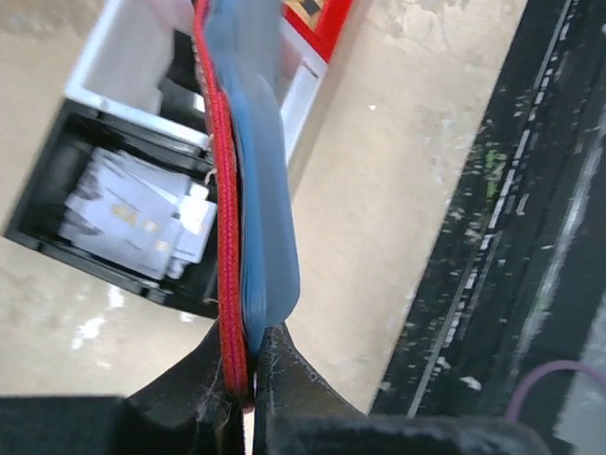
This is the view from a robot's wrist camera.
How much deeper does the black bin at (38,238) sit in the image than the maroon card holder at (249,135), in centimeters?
25.1 cm
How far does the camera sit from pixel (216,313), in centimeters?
36.8 cm
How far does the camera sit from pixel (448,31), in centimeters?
44.8 cm
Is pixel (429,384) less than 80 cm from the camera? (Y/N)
Y
